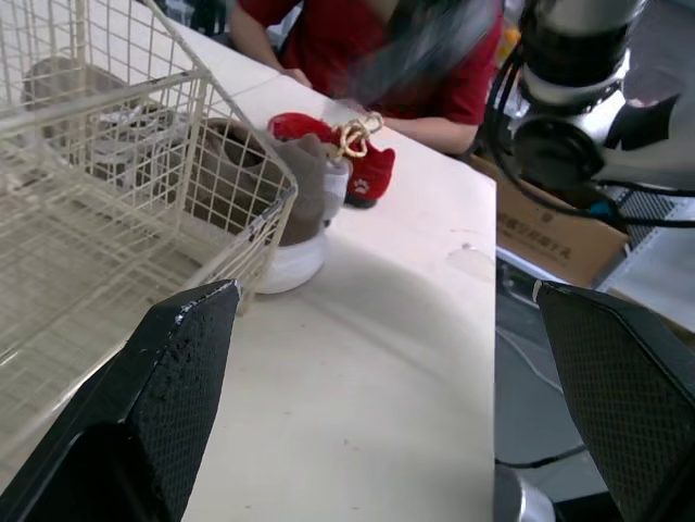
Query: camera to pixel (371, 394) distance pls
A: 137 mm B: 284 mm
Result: B
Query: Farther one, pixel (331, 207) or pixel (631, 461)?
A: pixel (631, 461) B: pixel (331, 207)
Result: B
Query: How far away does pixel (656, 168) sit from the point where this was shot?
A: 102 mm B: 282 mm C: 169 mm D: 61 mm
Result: B
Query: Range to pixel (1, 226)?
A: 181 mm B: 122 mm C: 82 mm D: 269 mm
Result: D
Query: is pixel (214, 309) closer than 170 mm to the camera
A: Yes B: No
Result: A
